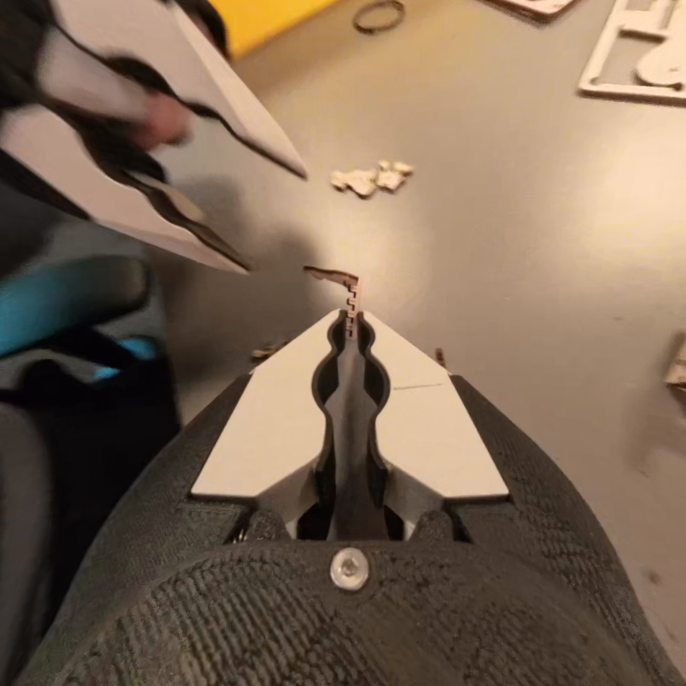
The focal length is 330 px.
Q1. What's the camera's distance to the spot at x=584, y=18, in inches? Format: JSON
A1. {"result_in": 7.9}

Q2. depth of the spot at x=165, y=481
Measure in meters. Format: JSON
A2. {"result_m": 0.068}

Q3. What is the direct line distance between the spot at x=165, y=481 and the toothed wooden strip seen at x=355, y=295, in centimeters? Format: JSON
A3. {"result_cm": 10.3}

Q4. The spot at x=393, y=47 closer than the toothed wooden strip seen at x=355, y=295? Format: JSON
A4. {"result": false}

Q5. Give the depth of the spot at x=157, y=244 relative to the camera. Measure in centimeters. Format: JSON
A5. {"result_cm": 14.4}

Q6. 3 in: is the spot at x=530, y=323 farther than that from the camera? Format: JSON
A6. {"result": true}

